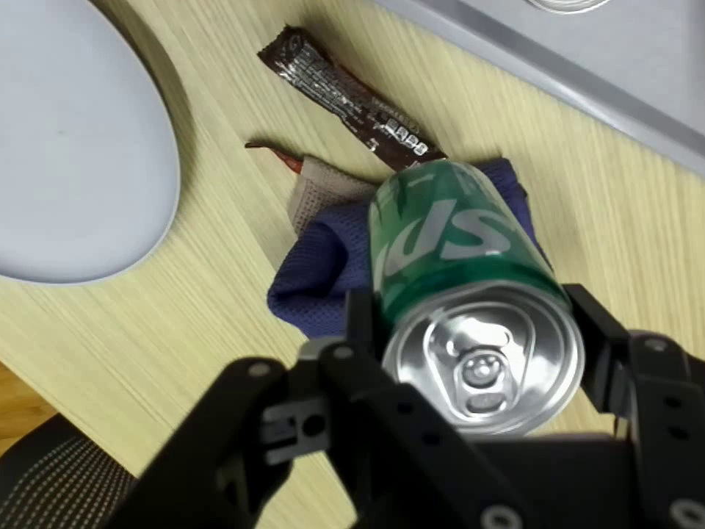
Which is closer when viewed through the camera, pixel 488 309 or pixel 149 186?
pixel 488 309

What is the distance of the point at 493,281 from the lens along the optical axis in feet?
0.459

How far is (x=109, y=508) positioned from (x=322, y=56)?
0.932 meters

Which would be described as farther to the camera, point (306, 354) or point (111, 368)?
point (111, 368)

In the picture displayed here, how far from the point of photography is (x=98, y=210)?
0.428 metres

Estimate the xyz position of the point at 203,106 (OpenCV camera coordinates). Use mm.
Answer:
(-102, -109, 374)

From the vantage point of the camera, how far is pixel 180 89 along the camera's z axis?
368 millimetres

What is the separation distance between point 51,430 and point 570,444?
109.6 centimetres

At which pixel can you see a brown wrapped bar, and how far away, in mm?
(355,103), 331 mm

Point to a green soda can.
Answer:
[457, 223]

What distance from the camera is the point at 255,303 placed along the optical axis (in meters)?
0.476

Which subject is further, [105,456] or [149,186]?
[105,456]

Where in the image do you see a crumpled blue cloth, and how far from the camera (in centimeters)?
(325, 272), 38.6 centimeters

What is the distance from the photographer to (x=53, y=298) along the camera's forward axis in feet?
1.633

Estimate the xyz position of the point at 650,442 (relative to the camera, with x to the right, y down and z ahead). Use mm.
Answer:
(48, 29, 86)

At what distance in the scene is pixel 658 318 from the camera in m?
0.439

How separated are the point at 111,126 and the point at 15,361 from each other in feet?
1.026

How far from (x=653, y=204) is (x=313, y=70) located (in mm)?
257

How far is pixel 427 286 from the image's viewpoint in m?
0.145

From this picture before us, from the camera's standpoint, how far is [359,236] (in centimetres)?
37.6
